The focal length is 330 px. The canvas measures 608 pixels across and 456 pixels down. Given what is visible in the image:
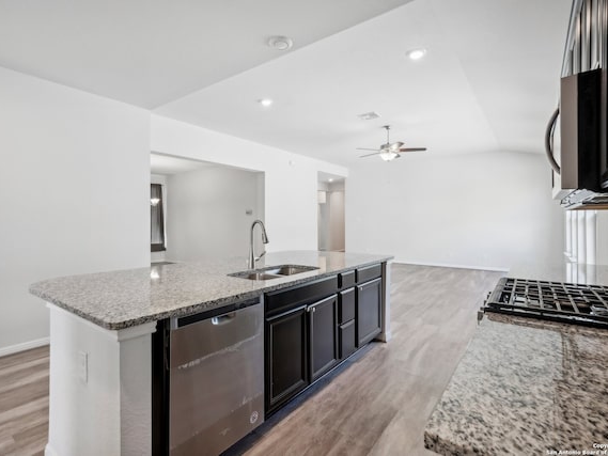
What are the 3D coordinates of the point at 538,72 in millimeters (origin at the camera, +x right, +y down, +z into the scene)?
(2328, -1554, 3324)

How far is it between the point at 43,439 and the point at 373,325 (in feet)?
8.40

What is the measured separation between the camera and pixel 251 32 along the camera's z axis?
8.15 feet

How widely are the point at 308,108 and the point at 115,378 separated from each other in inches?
164

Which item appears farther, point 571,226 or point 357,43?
point 571,226

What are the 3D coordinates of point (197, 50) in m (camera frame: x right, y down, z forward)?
(-0.91, -1.51, 2.76)

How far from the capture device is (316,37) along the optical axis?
100 inches

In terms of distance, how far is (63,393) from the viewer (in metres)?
1.54

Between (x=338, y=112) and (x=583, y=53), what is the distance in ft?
13.2

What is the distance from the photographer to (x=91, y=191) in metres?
3.70

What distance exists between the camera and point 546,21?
97.7 inches

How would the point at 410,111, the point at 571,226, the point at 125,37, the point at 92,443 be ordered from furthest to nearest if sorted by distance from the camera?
the point at 571,226
the point at 410,111
the point at 125,37
the point at 92,443

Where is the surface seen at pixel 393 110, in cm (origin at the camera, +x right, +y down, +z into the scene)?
(128, -168, 472)

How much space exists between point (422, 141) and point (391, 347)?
4796 mm

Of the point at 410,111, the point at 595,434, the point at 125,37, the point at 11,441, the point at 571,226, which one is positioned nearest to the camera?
the point at 595,434

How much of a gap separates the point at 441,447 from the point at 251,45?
2.89 metres

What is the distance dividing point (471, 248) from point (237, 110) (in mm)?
6601

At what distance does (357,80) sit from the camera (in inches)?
146

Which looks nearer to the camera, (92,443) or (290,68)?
(92,443)

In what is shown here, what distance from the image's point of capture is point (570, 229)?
246 inches

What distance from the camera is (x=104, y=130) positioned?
12.6 ft

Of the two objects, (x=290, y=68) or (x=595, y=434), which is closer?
(x=595, y=434)

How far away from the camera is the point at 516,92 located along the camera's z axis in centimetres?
391
